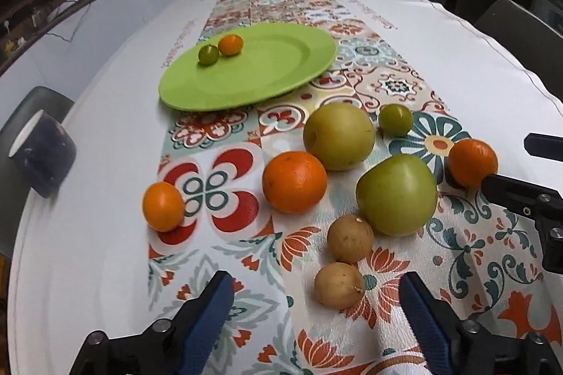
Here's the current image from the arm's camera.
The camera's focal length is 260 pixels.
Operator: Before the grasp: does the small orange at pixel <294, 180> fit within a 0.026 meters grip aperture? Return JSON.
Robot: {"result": false}
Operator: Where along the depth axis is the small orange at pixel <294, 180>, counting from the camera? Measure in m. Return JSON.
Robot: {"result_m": 0.148}
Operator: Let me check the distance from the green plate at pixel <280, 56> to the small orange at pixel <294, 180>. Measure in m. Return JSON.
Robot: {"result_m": 0.217}
